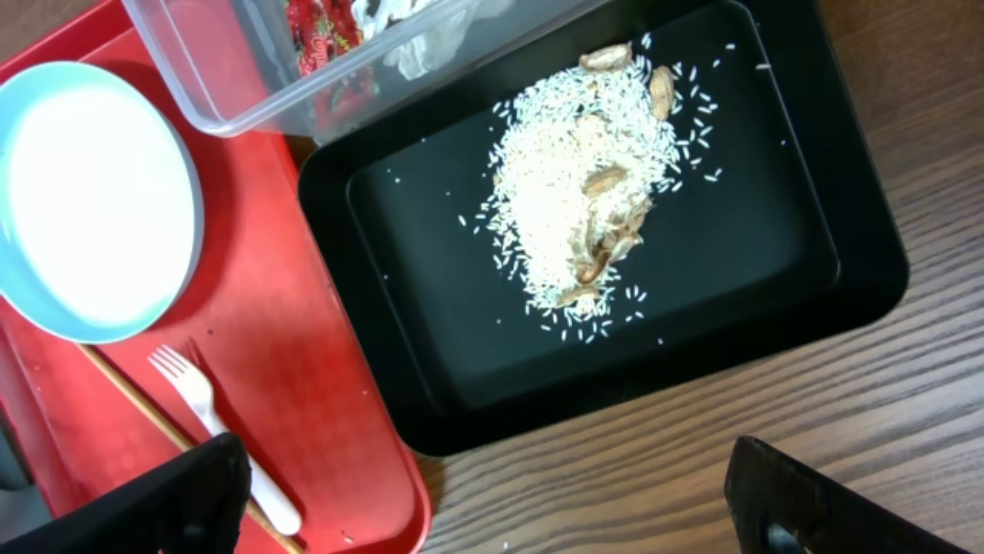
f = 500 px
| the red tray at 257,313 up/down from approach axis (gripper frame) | 9 cm down |
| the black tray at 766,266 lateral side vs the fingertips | right |
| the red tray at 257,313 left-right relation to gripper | left |
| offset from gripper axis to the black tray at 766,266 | 15 cm right, 4 cm down |
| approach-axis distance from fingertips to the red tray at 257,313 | 22 cm |
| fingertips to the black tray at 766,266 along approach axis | 18 cm |
